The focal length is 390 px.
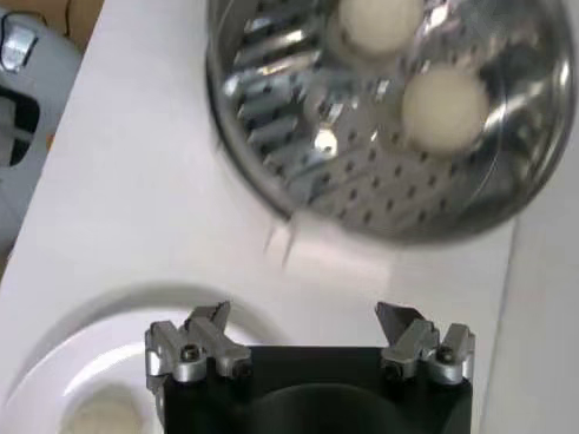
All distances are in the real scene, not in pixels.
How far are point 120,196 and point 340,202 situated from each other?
25.5 cm

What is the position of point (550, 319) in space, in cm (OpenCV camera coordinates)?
(35.4, 13.8, 52.8)

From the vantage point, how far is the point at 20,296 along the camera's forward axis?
40.7 centimetres

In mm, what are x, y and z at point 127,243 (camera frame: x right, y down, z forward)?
(-182, 30, 436)

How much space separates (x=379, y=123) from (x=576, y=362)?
452 mm

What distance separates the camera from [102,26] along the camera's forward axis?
1.506 feet

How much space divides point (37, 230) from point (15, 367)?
0.470 feet

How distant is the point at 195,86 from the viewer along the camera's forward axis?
47.2 cm

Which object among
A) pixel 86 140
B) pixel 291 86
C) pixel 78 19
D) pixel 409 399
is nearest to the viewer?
pixel 409 399

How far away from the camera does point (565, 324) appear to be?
0.531 meters

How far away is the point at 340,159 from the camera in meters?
0.345

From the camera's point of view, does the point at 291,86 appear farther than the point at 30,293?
No

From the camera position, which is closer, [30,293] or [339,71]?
[339,71]

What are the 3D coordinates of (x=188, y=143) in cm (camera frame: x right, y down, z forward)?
(-12.0, -8.7, 46.3)

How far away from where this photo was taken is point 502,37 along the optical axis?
14.33 inches

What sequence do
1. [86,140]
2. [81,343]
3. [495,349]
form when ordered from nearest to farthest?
[81,343] → [86,140] → [495,349]

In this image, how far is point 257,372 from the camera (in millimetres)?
151

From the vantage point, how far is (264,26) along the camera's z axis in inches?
13.46

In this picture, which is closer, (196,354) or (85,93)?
(196,354)

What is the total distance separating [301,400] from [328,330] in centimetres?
34.6

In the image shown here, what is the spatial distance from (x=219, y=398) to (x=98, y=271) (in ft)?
1.134

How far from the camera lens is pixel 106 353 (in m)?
0.409

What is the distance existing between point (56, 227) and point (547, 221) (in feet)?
2.062
